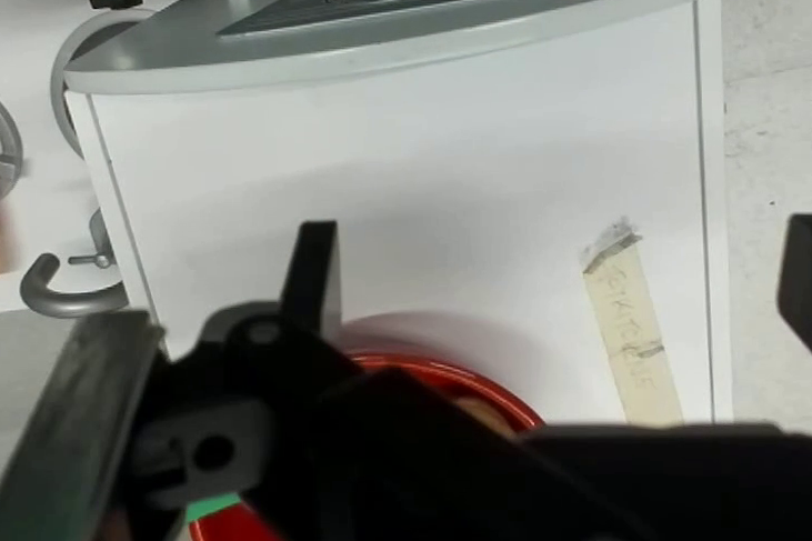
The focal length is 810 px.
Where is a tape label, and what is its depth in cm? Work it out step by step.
Location: (632, 330)
Edge pixels: (600, 334), (656, 320)
Size in the image = √((656 − 600)² + (334 − 320)²) = 58 px
True size ≈ 2.4 cm
Distance from the camera = focal length × true size / size in the image = 810 × 2.4 / 58 = 33.5 cm
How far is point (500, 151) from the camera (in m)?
0.323
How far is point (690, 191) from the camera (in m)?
0.325
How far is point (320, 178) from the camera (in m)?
0.331
